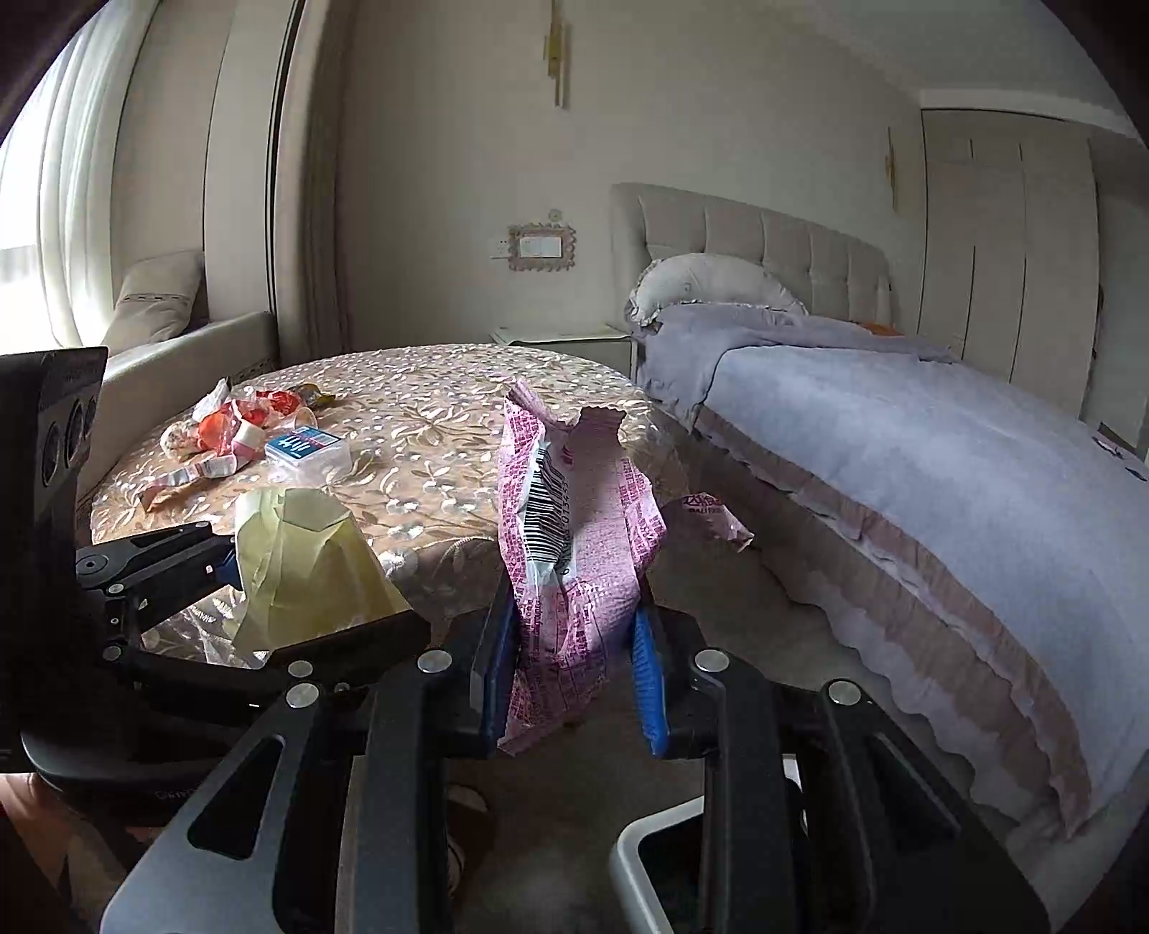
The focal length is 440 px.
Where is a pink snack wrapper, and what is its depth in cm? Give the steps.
Pixel: (580, 520)
Opposite edges: (505, 566), (648, 566)
Apparent size = 648 − 505 = 143 px
Physical size ≈ 3.4 cm
Distance = focal length × physical size ÷ apparent size = 440 × 3.4 ÷ 143 = 10.5 cm
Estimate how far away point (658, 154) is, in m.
1.53
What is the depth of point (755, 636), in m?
0.85
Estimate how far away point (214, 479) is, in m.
0.33
